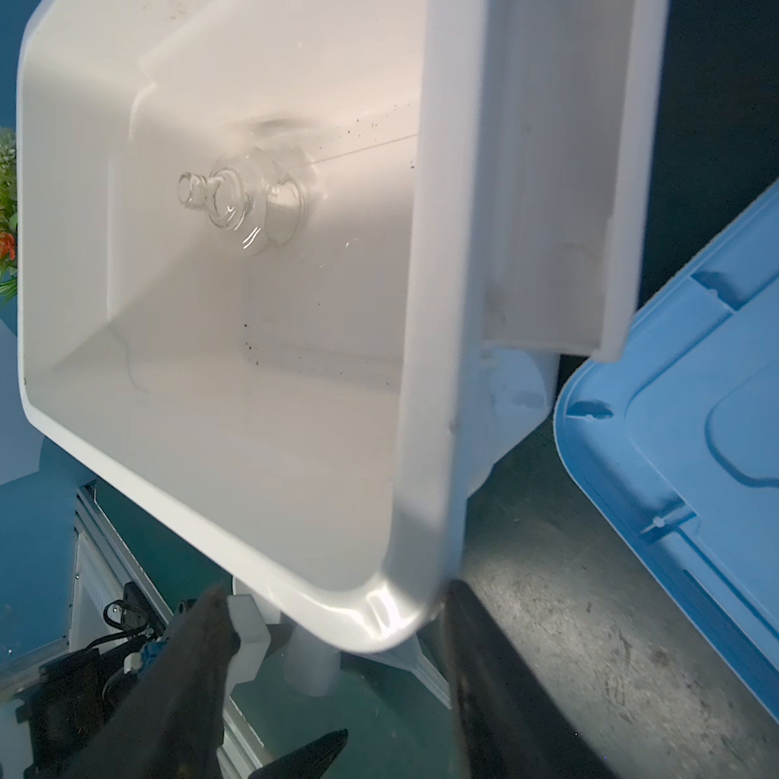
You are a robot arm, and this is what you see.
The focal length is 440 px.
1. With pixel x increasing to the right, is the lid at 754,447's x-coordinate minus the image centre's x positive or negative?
positive
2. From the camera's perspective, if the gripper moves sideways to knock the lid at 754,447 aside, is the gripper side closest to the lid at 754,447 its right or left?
right
